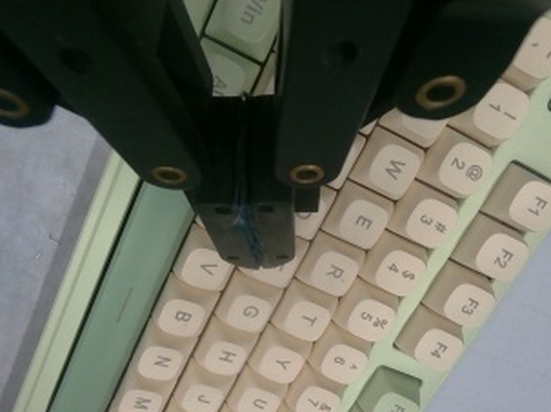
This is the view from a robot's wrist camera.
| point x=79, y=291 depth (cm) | 13 |
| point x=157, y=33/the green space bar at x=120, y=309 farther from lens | green space bar at x=120, y=309 |
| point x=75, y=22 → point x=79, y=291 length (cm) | 10 |
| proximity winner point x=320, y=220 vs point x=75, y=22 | point x=75, y=22 |
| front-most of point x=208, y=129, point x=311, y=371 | point x=208, y=129 |
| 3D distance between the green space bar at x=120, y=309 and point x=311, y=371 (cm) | 7 |
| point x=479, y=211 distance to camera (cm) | 13 |
